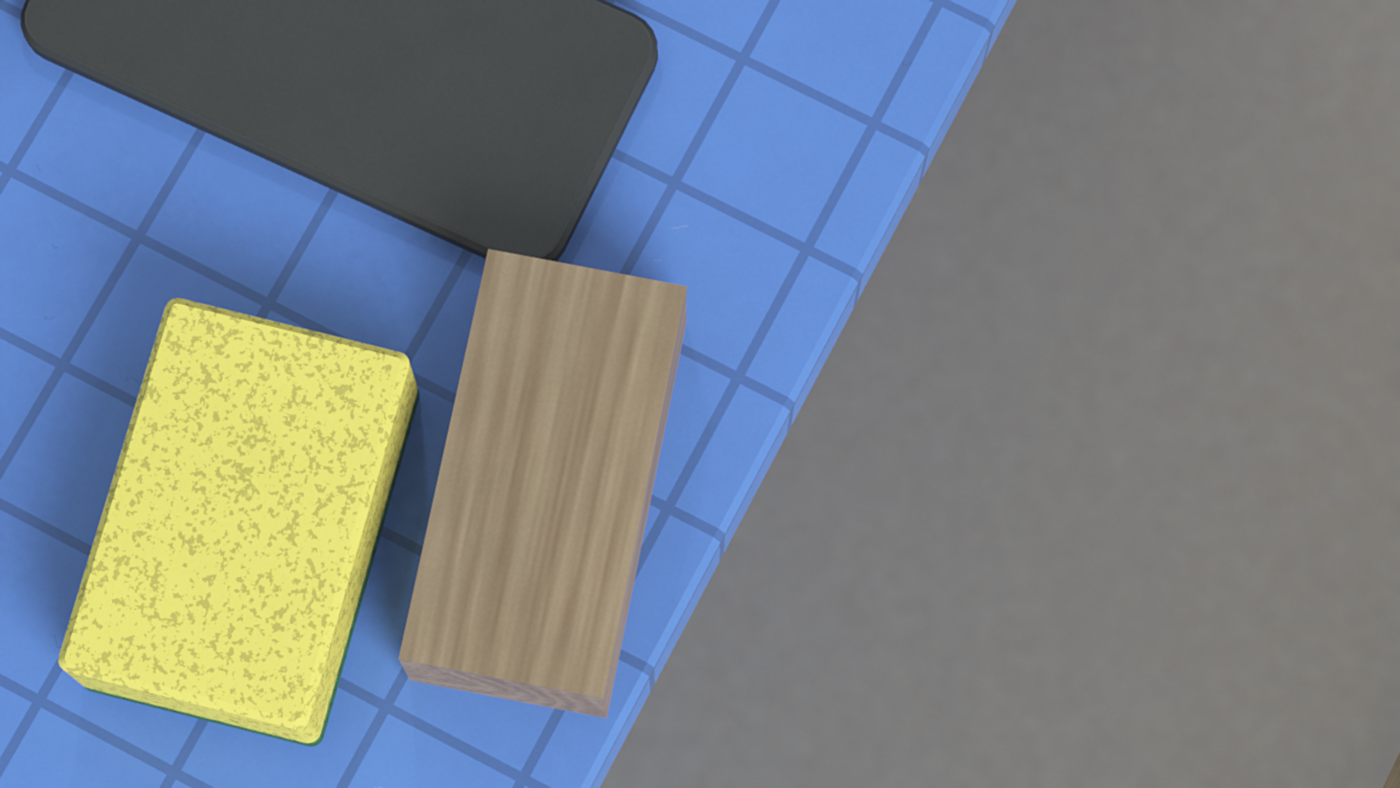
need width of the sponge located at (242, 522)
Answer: Approximately 6.7 cm.
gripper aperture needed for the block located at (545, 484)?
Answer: About 5.2 cm.
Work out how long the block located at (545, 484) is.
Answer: Looks like 10.9 cm.
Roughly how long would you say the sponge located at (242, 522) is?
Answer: Maybe 9.9 cm.
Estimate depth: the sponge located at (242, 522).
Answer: It's 76.6 cm away.
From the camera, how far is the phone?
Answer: About 82.2 cm from the camera.
